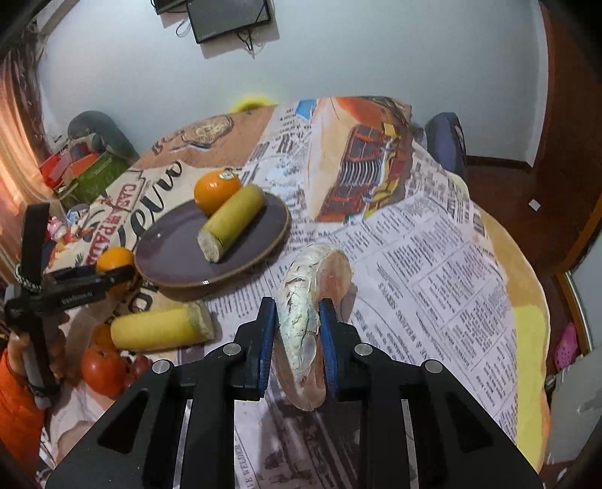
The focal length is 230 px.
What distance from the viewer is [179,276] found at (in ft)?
0.704

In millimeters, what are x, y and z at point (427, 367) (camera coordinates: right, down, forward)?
(46, 41, 63)

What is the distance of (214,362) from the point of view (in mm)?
71

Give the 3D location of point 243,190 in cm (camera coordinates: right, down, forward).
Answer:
(-6.1, -7.3, 27.5)

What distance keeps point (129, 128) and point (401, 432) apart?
5.790ft

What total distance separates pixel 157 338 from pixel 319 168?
11.55 inches

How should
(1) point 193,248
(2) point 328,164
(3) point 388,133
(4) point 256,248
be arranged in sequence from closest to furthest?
1. (4) point 256,248
2. (1) point 193,248
3. (2) point 328,164
4. (3) point 388,133

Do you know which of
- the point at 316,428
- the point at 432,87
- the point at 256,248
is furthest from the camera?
the point at 432,87

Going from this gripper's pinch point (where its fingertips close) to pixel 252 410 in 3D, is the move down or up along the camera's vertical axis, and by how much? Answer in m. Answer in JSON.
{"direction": "down", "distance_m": 0.080}

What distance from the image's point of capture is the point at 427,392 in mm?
53

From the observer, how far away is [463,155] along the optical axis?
96.2 centimetres

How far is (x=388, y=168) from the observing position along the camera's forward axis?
29.6 cm

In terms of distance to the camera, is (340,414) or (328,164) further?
(328,164)

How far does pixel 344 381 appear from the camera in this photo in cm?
6.6

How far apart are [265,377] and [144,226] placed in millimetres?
354

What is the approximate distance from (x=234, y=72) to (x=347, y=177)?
1123mm

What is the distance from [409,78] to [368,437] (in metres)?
1.426

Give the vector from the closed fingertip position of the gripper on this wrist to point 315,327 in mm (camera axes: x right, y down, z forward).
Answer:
(9, -1, -28)

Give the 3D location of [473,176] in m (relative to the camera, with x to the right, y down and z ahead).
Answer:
(1.188, -0.480, 1.143)

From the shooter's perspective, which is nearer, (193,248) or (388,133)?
(193,248)

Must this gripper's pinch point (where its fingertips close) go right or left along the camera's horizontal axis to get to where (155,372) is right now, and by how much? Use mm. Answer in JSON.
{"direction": "left", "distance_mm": 48}

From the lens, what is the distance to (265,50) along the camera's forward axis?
0.852 m

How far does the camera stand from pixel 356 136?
1.122 ft

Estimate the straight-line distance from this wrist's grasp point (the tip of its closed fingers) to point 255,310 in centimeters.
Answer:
7.4

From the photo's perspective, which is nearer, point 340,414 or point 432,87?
point 340,414

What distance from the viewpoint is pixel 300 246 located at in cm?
23.2

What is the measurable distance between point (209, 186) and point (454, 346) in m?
0.311
